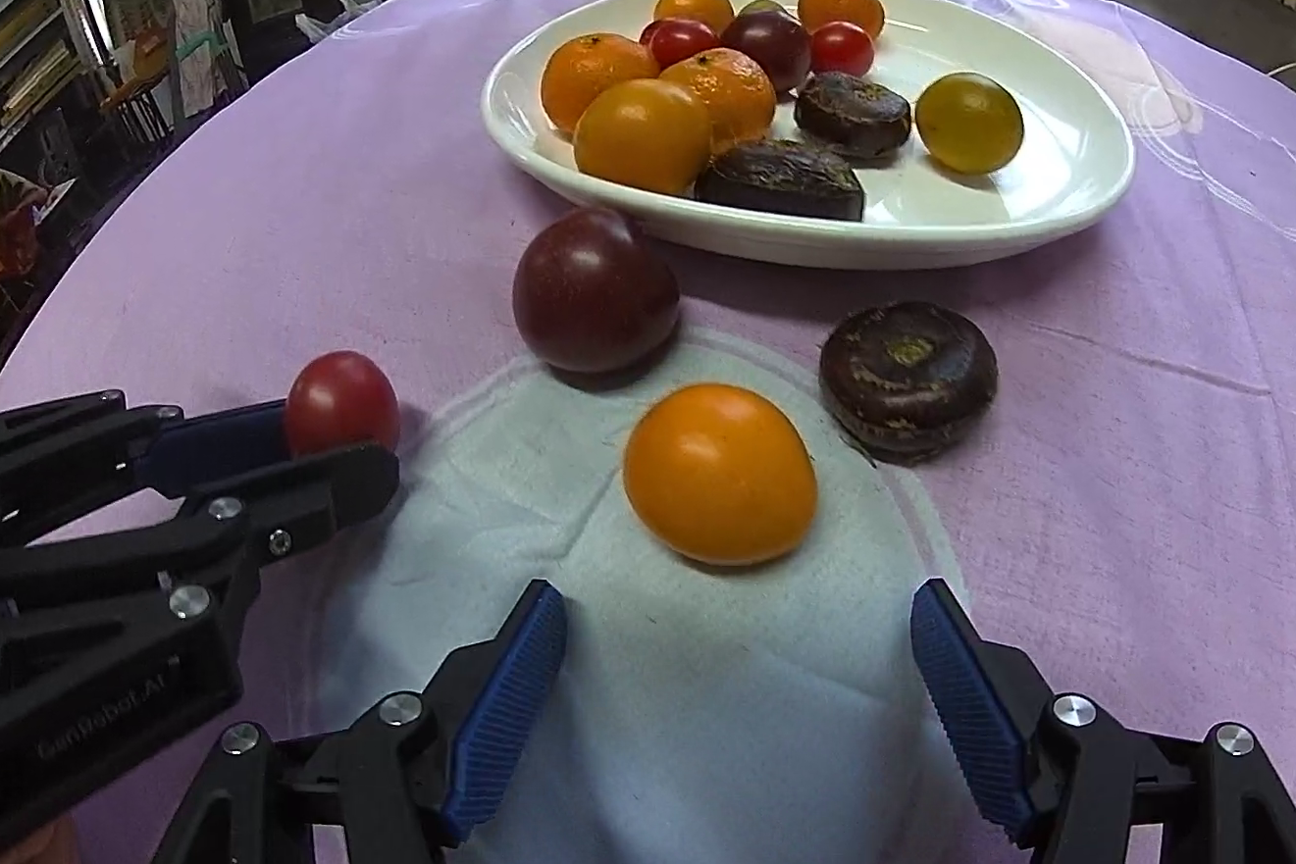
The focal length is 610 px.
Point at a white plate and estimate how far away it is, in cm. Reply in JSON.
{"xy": [1069, 171], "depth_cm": 18.9}
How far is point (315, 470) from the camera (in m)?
0.103
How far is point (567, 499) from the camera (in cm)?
13.4
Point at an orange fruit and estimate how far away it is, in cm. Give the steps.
Pixel: (721, 480)
Opposite edges: (623, 474), (814, 474)
Apparent span = 814 − 623 = 191 px
Actual span ≈ 3.7 cm
Distance = focal length × actual span / apparent span = 610 × 3.7 / 191 = 11.8 cm
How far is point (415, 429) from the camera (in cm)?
14.5
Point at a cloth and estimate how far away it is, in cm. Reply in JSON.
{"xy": [1227, 493], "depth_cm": 13.2}
